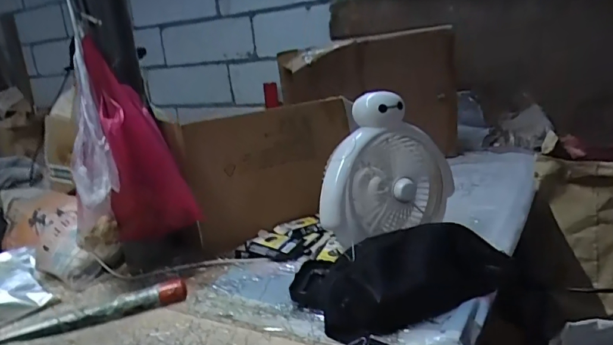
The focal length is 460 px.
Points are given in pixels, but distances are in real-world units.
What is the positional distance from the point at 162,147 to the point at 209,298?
0.844 feet

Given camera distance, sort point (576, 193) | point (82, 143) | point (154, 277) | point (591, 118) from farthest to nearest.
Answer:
point (591, 118)
point (576, 193)
point (154, 277)
point (82, 143)

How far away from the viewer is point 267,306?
26.69 inches

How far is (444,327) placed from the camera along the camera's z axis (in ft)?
1.861

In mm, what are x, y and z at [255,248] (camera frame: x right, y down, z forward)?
(-94, 140, 849)

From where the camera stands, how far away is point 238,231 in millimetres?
994

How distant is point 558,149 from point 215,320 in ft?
3.165

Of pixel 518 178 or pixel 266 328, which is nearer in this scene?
pixel 266 328

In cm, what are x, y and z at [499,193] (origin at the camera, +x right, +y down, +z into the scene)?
(44.7, 4.8, 106.4)

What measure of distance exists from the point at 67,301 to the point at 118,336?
0.165 metres

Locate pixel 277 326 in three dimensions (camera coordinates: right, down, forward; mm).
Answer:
(-40, 210, 627)

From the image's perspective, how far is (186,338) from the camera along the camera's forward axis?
2.041 ft

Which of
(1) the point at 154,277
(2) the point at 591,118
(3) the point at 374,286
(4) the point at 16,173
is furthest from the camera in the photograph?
(4) the point at 16,173

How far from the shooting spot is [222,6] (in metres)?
2.439

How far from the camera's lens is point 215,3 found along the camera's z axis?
95.30 inches

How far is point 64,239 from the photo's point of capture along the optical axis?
82.7 centimetres

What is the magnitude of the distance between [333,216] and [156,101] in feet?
6.280

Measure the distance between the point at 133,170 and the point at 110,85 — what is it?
0.465 ft

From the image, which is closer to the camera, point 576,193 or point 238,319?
point 238,319

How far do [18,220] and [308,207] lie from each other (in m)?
0.567

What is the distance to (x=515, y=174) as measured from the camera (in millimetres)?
1133

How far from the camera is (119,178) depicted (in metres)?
0.755

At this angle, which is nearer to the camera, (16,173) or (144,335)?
(144,335)
